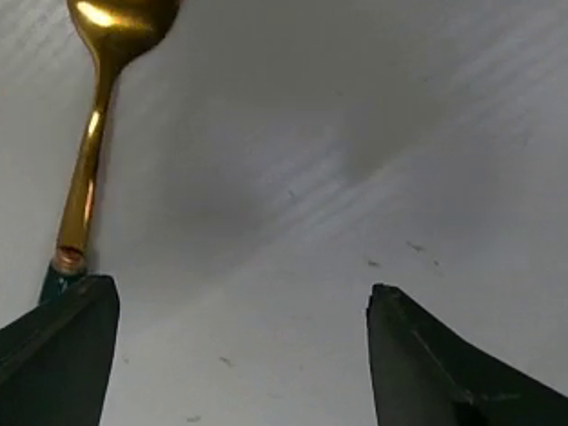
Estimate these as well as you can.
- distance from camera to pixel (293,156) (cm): 16.9
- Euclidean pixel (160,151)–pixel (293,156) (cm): 3.1
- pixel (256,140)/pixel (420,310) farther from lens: pixel (256,140)
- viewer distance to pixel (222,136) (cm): 16.6
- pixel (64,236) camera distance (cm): 17.4
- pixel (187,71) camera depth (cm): 15.7
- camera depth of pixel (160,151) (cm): 16.8
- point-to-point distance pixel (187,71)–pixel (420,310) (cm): 7.3
